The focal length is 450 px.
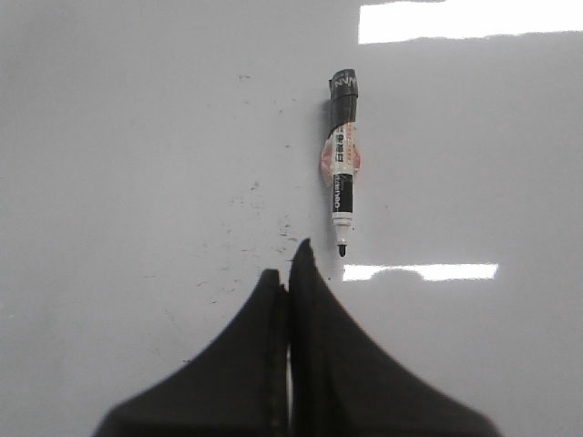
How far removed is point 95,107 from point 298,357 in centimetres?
32.5

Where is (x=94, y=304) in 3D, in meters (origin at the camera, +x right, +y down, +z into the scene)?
(-0.145, 0.078, 0.329)

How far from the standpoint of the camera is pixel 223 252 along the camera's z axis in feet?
1.09

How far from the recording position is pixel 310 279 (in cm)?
10.8

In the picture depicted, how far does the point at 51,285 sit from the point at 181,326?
0.337 ft

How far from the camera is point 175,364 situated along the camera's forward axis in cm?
31.8

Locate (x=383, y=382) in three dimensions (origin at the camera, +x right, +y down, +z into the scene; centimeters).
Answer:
(1.4, 2.8, 6.9)

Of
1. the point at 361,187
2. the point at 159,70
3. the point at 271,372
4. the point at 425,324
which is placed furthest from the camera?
the point at 159,70

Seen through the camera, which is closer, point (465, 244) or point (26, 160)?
point (465, 244)

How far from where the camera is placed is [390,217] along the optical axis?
335mm

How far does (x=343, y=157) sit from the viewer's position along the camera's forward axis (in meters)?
0.32

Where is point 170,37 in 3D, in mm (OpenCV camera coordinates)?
(-101, -134, 374)

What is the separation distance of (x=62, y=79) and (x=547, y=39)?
0.39 meters

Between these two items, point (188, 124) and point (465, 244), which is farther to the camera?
point (188, 124)

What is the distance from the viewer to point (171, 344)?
1.053 ft

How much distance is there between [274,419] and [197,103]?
32.6 cm

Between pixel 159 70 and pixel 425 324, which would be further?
pixel 159 70

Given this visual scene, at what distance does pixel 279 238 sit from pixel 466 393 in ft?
0.55

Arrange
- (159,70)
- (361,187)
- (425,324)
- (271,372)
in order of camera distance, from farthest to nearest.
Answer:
(159,70) → (361,187) → (425,324) → (271,372)

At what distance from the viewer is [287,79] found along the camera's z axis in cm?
36.2

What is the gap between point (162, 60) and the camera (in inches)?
14.55

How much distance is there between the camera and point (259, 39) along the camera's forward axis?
0.37 metres

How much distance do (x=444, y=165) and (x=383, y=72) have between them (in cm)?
8.9
